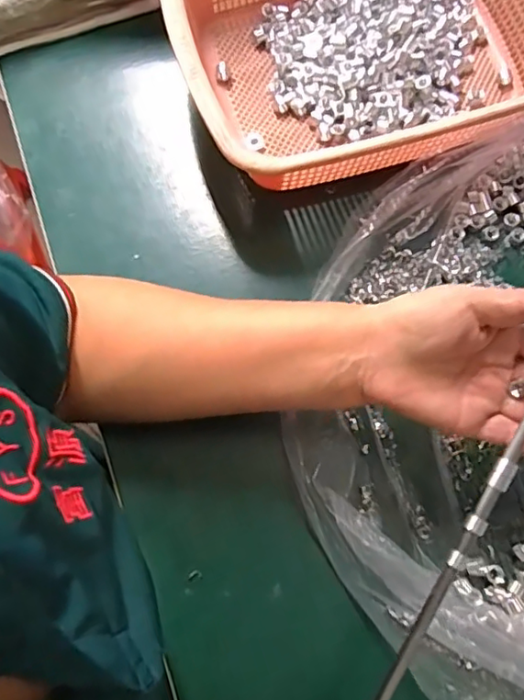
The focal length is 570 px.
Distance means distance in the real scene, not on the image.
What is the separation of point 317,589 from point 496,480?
15.6 cm

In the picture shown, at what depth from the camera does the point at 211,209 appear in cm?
45.5

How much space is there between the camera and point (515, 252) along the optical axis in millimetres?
443

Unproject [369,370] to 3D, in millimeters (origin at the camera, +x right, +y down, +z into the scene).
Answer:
(65, 12, 332)

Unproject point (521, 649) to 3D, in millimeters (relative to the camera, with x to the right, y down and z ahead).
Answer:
(171, 196, 357)

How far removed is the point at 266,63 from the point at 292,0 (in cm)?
6.9

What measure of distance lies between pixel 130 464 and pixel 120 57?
34.2cm

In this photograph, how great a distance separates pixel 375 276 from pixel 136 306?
185 millimetres

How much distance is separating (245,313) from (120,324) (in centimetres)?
7.6

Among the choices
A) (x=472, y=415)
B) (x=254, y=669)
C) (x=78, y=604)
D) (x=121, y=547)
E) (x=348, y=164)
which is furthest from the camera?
(x=348, y=164)

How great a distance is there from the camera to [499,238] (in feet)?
1.456

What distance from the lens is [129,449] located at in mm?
413

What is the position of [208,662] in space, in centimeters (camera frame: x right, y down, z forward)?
(-3.3, 20.7, 37.9)

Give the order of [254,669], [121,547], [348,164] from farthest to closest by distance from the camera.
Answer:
[348,164] > [254,669] > [121,547]

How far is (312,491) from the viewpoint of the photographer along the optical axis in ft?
1.262

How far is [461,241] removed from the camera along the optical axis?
0.440m

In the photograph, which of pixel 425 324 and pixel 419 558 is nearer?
pixel 425 324

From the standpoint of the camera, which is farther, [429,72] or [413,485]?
[429,72]

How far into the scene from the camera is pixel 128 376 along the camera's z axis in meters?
0.351

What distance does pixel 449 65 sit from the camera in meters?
0.466

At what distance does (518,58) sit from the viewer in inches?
18.06

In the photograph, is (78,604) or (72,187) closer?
(78,604)

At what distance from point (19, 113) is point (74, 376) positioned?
0.819ft
